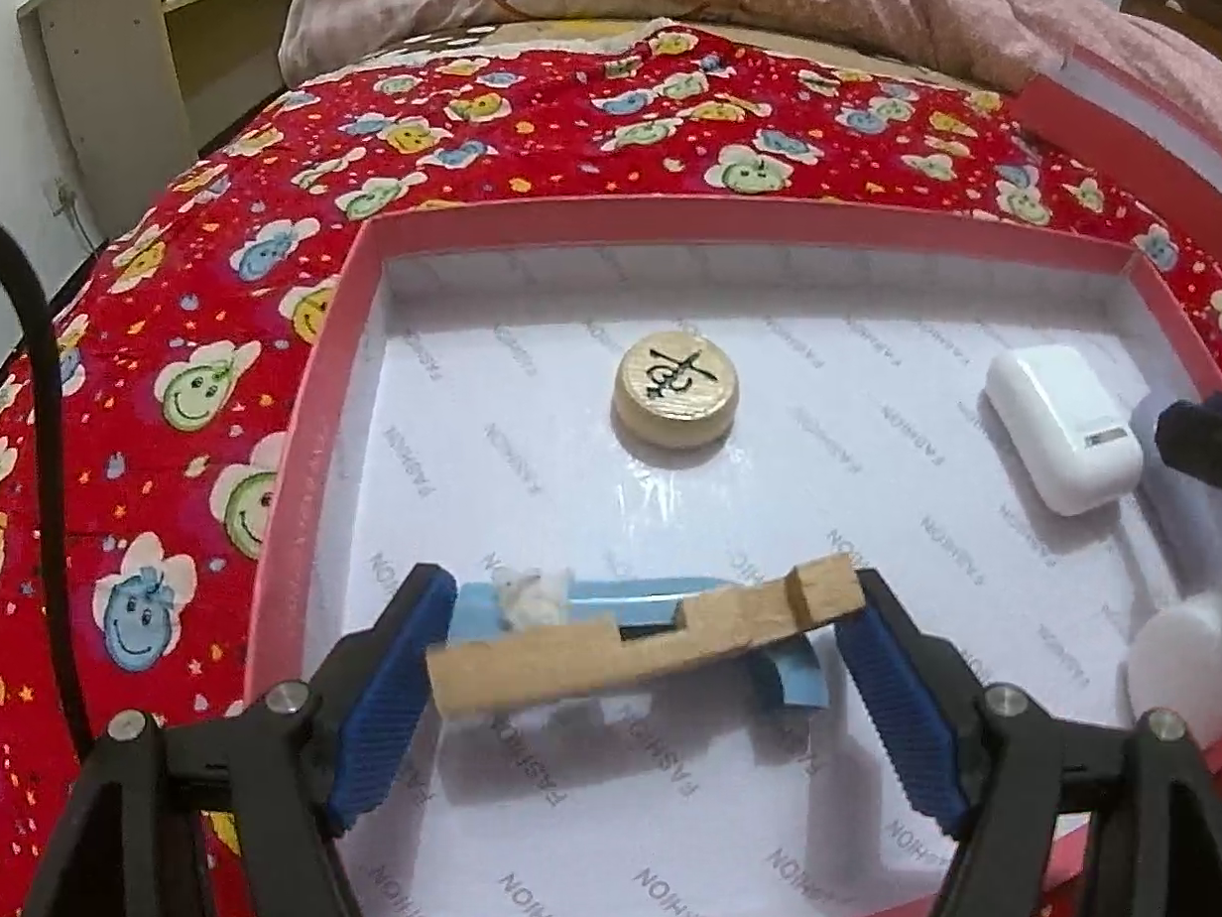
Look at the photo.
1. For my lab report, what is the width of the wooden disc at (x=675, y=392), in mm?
About 30 millimetres
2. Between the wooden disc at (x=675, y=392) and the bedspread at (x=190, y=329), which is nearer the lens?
The wooden disc
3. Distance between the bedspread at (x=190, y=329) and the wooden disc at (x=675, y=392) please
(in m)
About 0.171 metres
